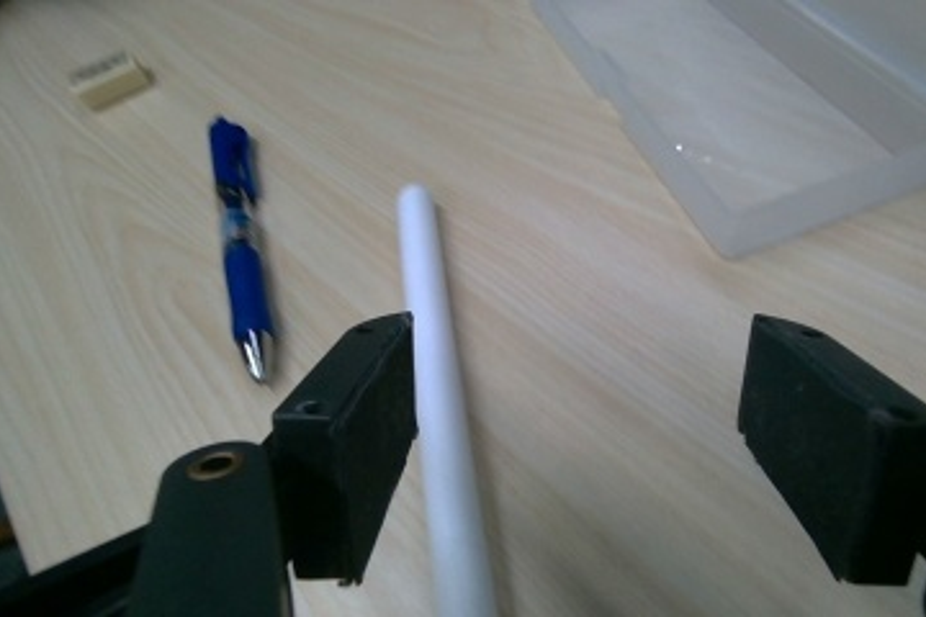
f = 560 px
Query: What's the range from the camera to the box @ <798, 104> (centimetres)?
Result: about 20.0 cm
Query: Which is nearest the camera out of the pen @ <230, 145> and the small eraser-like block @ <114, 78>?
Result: the pen
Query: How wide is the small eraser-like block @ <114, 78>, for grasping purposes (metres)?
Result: about 0.031 m
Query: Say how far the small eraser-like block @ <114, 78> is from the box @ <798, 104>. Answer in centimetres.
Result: about 31.9 cm
